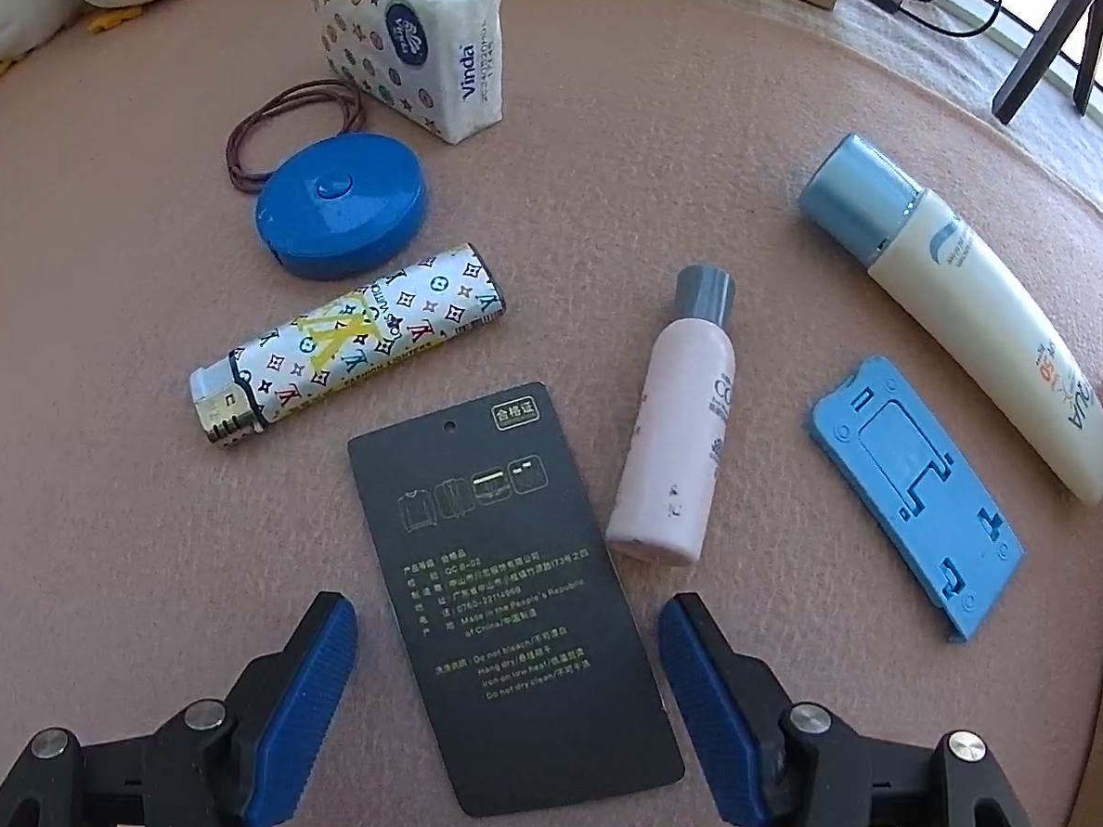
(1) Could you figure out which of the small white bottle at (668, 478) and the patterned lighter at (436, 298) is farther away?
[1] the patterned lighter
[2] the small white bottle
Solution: 1
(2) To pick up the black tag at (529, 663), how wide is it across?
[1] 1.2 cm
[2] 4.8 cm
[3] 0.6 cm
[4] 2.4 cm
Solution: 2
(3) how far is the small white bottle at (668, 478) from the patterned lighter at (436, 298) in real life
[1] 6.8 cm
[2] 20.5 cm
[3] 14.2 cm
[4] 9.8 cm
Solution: 1
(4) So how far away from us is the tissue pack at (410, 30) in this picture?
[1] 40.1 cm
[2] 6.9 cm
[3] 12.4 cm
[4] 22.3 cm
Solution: 3
